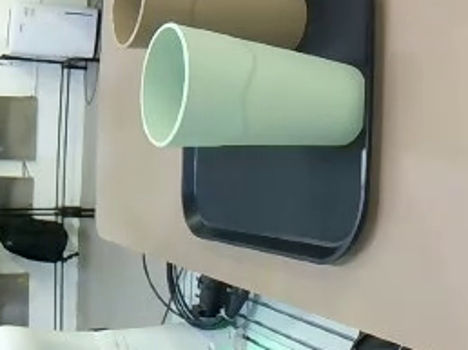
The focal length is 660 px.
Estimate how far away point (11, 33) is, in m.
3.948
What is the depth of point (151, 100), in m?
0.484
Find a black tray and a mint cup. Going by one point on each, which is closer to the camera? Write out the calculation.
Black tray: pixel (292, 202), depth ≈ 58.9 cm
Mint cup: pixel (216, 91), depth ≈ 42.0 cm
Compare the depths: 42.0 < 58.9
Answer: mint cup
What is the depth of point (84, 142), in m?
4.335
